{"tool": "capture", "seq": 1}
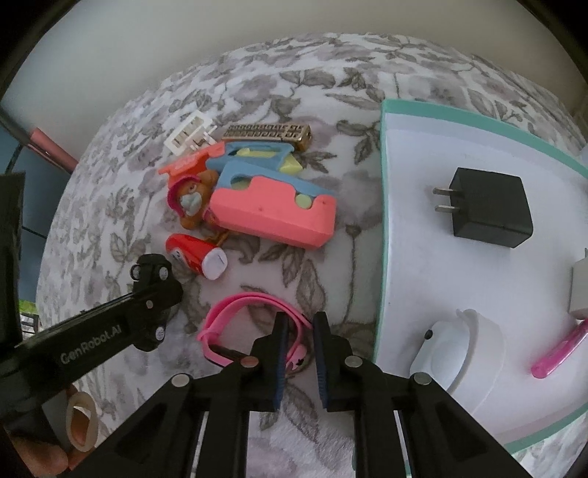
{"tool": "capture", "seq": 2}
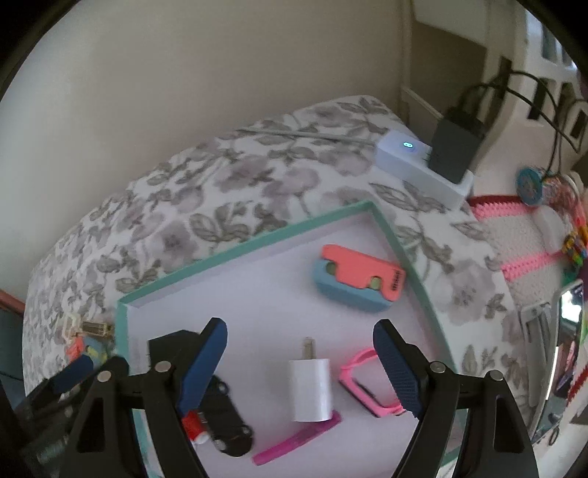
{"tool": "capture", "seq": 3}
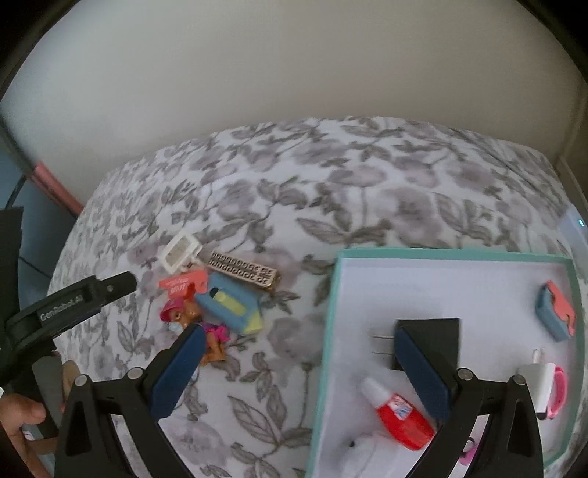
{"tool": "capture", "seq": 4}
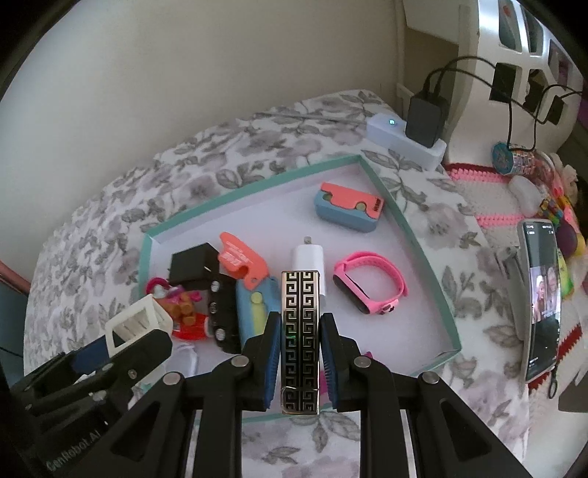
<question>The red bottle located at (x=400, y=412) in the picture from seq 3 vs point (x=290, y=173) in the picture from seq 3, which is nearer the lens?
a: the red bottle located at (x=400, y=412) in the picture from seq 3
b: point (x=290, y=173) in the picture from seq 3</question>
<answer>a: the red bottle located at (x=400, y=412) in the picture from seq 3</answer>
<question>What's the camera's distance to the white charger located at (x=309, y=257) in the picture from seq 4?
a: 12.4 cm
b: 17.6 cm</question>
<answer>b: 17.6 cm</answer>
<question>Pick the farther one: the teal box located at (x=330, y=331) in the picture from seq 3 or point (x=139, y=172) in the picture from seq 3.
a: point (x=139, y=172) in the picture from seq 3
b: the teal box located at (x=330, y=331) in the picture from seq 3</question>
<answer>a: point (x=139, y=172) in the picture from seq 3</answer>
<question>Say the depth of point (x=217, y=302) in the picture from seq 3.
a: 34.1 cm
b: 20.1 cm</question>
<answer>b: 20.1 cm</answer>
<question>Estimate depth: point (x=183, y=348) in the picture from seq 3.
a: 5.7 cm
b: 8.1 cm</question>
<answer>b: 8.1 cm</answer>
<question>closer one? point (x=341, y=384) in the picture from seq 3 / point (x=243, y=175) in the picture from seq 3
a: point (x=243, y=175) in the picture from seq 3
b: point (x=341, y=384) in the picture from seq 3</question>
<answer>b: point (x=341, y=384) in the picture from seq 3</answer>
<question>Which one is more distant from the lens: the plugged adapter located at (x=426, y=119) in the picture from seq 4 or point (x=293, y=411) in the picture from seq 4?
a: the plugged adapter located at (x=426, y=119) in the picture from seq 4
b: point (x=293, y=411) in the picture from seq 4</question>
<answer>a: the plugged adapter located at (x=426, y=119) in the picture from seq 4</answer>
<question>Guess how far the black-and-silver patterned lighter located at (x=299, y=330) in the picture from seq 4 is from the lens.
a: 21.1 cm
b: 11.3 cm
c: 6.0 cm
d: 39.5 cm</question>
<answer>b: 11.3 cm</answer>
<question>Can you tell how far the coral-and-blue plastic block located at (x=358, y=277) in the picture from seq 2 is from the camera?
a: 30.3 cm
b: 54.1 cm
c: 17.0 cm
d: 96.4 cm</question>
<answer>c: 17.0 cm</answer>
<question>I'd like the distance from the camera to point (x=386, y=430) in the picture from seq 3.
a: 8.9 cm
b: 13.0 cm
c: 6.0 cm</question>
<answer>b: 13.0 cm</answer>
